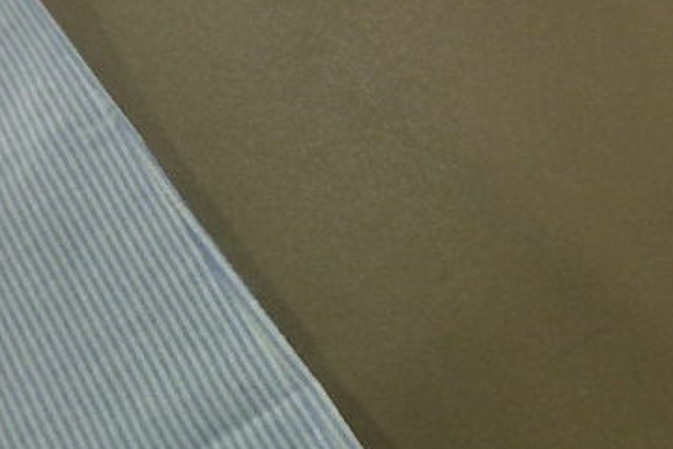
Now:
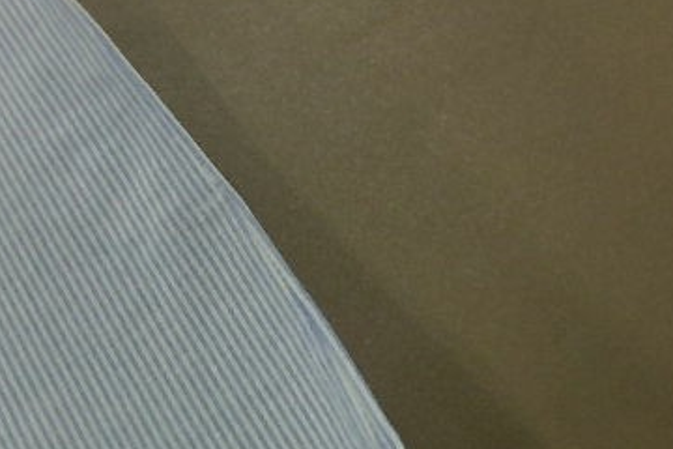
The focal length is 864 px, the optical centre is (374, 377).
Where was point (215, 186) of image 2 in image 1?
[106, 111]
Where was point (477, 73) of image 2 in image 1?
[380, 0]
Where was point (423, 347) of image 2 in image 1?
[304, 281]
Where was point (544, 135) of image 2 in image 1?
[445, 66]
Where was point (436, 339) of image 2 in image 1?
[318, 273]
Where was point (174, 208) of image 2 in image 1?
[57, 129]
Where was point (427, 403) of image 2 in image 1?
[304, 339]
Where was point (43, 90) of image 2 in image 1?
out of view
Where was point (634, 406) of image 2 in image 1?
[518, 349]
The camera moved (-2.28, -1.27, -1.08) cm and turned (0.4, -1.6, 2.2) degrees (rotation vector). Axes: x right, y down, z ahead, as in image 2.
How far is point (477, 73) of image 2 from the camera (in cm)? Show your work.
Same point in image 1: (380, 0)
Lens distortion: small
Corrected for the turn = (380, 0) rotated by (-0.4, 1.6, -2.2) degrees = (390, 7)
Disparity in x = 390 - 477 = -87 px
Pixels from centre = 390 - 374 = 16 px
Depth = (focal length · move right - pixels from centre · move ahead) / disparity = (864 · (-2.28) - 16 · (-1.08)) / (-87) = (-1969.92 - (-17.28)) / (-87) = -1952.64 / (-87) = 22.4 cm
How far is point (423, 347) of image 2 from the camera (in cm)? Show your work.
Same point in image 1: (304, 281)
Lens distortion: small
Corrected for the turn = (304, 281) rotated by (-0.4, 1.6, -2.2) degrees = (325, 290)
Disparity in x = 325 - 423 = -98 px
Pixels from centre = 325 - 374 = -49 px
Depth = (focal length · move right - pixels from centre · move ahead) / disparity = (864 · (-2.28) - (-49) · (-1.08)) / (-98) = (-1969.92 - 52.92) / (-98) = -2022.84 / (-98) = 20.6 cm
